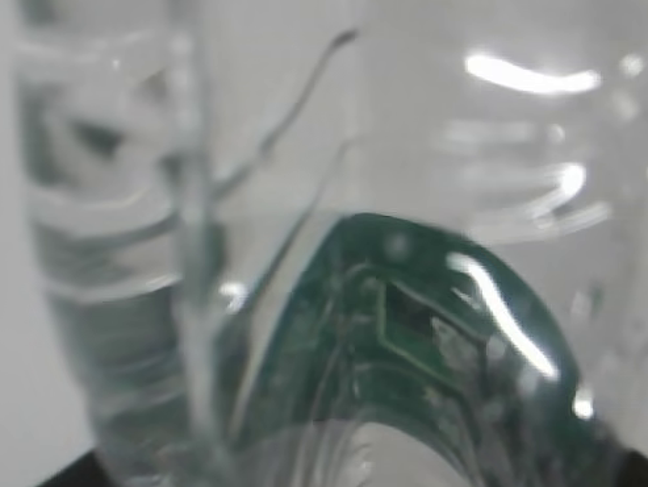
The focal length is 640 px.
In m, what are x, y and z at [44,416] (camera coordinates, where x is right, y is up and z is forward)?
(-0.155, -0.096, 0.372)

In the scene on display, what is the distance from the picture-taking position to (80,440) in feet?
1.337

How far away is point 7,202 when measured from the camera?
1.073 ft

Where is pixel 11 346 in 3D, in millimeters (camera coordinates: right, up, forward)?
(-159, -52, 341)

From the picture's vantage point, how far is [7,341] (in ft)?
1.108

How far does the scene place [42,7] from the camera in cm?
32.2

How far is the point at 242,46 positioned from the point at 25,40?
10.3 cm

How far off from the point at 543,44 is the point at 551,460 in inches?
12.13

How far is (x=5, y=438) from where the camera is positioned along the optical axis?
0.343 metres

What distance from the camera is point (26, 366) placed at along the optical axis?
0.354 metres

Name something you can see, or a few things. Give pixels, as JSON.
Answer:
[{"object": "bottle", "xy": [368, 265]}]

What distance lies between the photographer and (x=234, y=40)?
0.324 meters

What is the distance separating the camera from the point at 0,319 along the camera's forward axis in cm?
33.2
